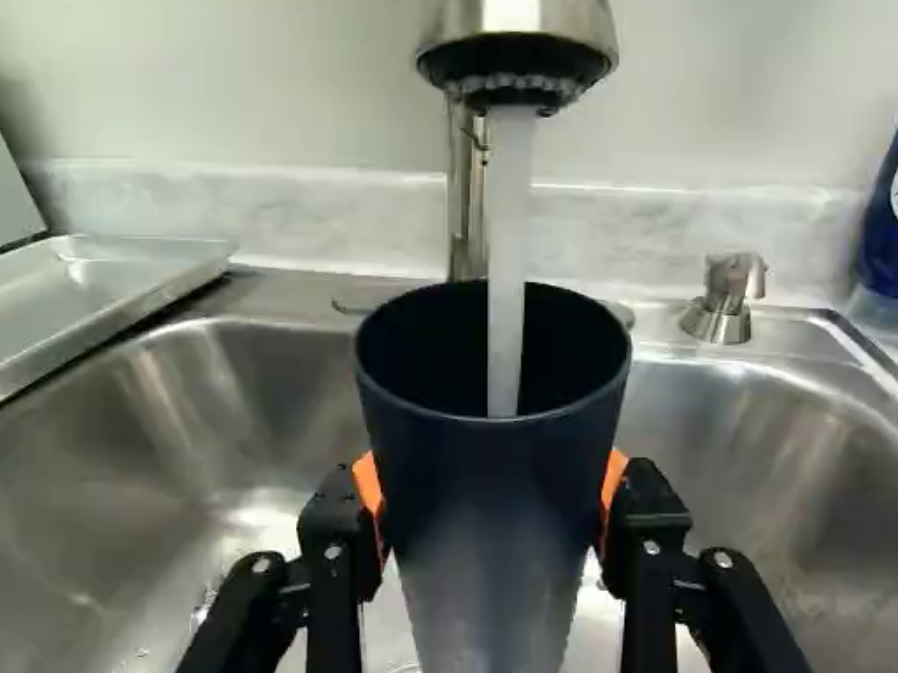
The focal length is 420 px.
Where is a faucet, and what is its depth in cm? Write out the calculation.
Location: (719, 318)
Opposite edges: (711, 343), (738, 252)
Span in the image = √((738 − 711)² + (343 − 252)²) = 95 px
Physical span ≈ 6.8 cm
Distance from the camera = focal length × physical span ÷ span in the image = 420 × 6.8 ÷ 95 = 30.1 cm
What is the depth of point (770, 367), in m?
0.286
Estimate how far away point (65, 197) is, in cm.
45.2
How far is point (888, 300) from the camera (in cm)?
33.1
